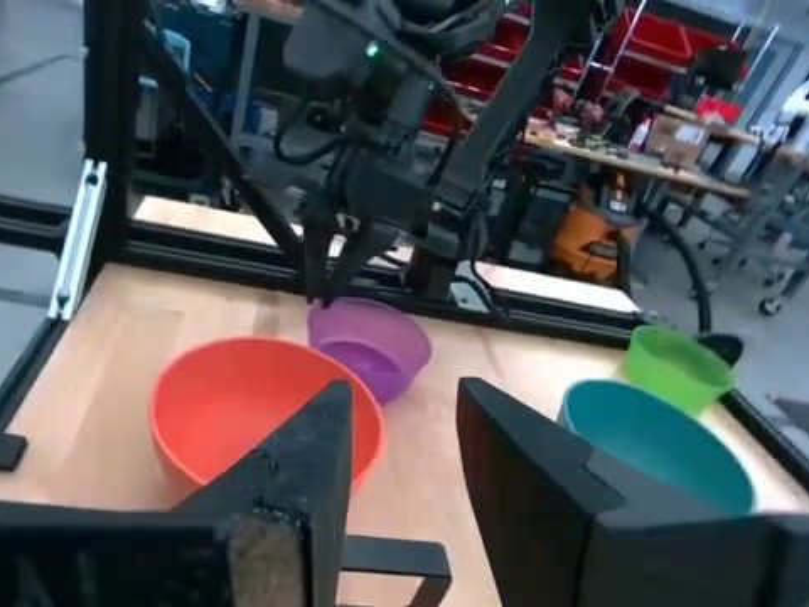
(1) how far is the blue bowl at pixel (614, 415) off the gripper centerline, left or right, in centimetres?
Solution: It comes to 22.4 centimetres right.
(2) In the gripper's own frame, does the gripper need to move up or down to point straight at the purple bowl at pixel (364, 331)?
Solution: Go down.
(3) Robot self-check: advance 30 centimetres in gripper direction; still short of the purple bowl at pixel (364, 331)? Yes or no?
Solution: yes
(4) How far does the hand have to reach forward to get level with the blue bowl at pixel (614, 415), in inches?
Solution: 12.6 inches or so.
